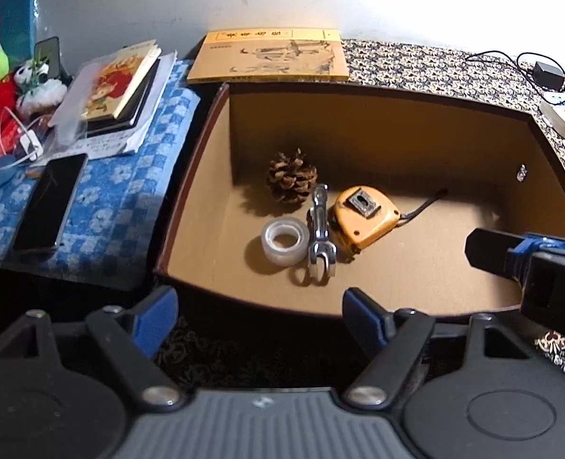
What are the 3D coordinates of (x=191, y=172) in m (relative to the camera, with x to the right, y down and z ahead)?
(-0.062, -0.039, 0.235)

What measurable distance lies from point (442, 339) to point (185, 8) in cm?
65.7

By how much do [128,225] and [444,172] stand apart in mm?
345

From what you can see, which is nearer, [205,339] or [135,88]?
[205,339]

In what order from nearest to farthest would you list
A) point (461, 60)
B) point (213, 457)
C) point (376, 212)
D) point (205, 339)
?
point (213, 457) → point (205, 339) → point (376, 212) → point (461, 60)

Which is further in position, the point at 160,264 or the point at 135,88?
the point at 135,88

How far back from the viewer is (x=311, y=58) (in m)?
0.504

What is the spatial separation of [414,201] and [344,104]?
0.122 metres

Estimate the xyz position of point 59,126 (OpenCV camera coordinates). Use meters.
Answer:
(-0.328, -0.147, 0.428)

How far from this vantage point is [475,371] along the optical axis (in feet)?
0.217

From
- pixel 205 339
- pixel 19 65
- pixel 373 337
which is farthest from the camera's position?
pixel 19 65

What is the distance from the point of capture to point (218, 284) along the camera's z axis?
296 mm

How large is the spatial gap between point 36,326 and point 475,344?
0.379 feet

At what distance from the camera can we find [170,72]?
0.530m

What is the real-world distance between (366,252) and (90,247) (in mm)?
278

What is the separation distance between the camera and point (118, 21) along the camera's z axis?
53.8cm

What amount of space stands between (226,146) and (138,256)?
0.457ft

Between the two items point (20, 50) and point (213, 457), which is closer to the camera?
point (213, 457)

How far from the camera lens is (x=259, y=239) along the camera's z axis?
0.321 meters

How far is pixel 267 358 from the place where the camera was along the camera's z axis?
0.259 m

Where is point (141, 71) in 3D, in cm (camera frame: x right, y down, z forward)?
(-22.7, -25.3, 49.5)

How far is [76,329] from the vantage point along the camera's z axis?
8.4cm

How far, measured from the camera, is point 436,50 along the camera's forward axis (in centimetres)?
55.8
